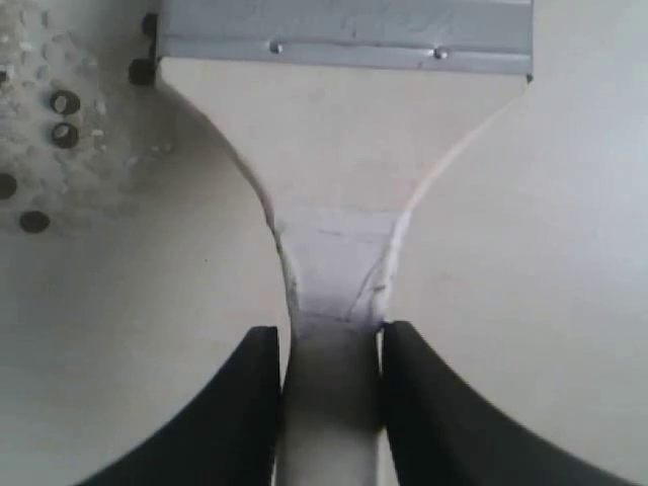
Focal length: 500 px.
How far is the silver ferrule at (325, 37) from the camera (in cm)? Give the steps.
Physical span ≈ 7.9 cm
Edge pixels: (159, 37), (532, 37)
Span in the image = 532 - 159 = 373 px
Distance from the camera = focal length · physical span / span in the image = 500 · 7.9 / 373 = 10.6 cm
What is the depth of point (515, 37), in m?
0.11
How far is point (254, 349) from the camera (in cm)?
10.2
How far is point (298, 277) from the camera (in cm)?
10.8
